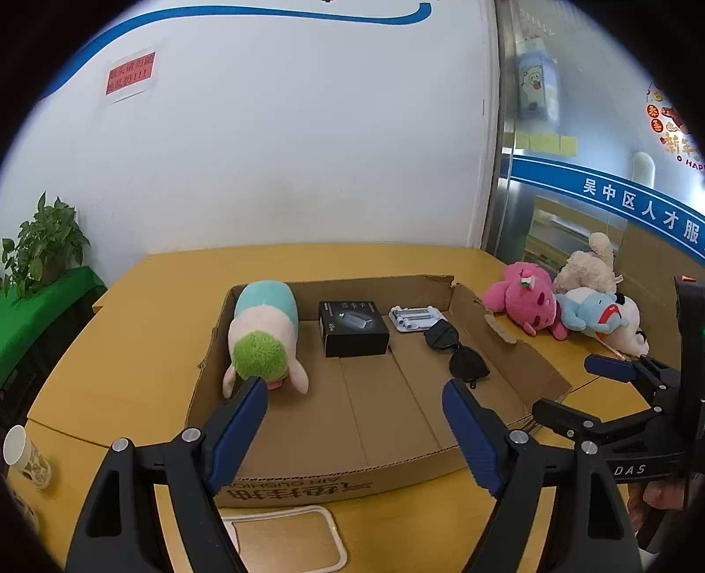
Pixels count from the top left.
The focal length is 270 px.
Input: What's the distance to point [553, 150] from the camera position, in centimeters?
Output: 63.7
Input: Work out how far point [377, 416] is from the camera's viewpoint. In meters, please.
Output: 0.317
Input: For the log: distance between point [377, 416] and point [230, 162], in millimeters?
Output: 837
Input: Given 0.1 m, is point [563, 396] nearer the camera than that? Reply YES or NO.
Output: NO
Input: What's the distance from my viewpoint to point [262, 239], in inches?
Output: 34.5
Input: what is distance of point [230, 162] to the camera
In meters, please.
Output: 0.722
